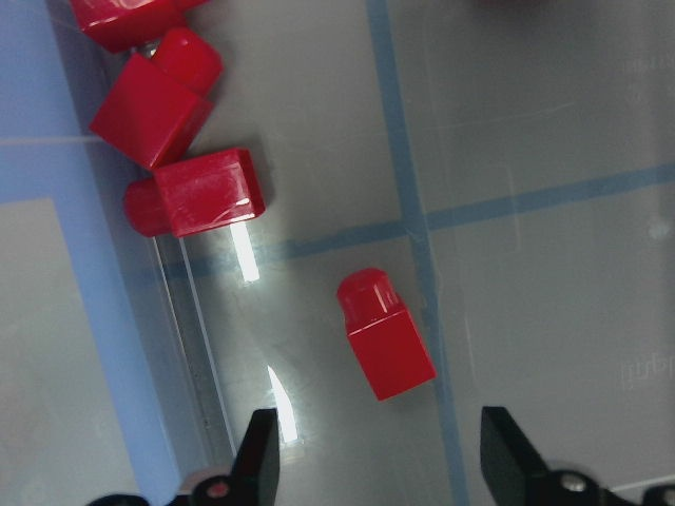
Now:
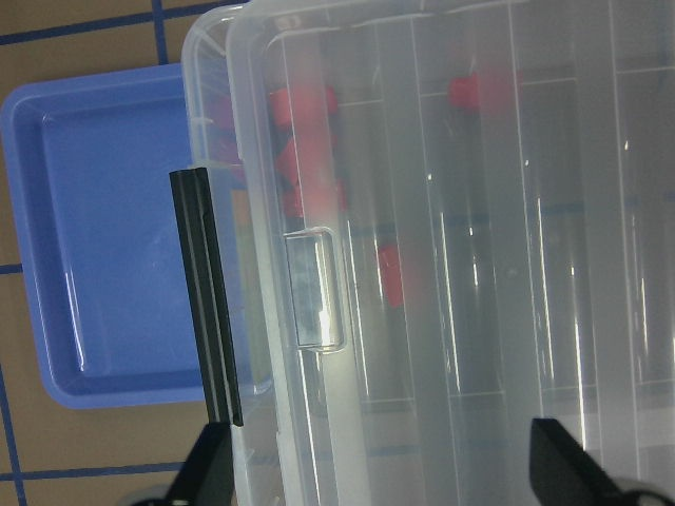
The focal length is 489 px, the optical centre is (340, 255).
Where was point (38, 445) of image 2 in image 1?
out of view
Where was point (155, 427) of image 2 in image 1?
out of view
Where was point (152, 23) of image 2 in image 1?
out of view
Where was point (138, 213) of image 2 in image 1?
out of view
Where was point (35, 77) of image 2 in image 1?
out of view
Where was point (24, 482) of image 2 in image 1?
out of view
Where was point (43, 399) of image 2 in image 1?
out of view
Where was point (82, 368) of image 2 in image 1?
out of view
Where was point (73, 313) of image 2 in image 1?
out of view
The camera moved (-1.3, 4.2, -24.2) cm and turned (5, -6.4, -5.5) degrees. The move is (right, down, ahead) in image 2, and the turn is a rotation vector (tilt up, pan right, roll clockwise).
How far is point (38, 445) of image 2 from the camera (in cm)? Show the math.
Same point in image 1: out of view, so can't triangulate
Estimated depth ≈ 54.1 cm
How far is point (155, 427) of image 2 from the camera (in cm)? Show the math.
Same point in image 1: out of view, so can't triangulate
Estimated depth ≈ 52.8 cm
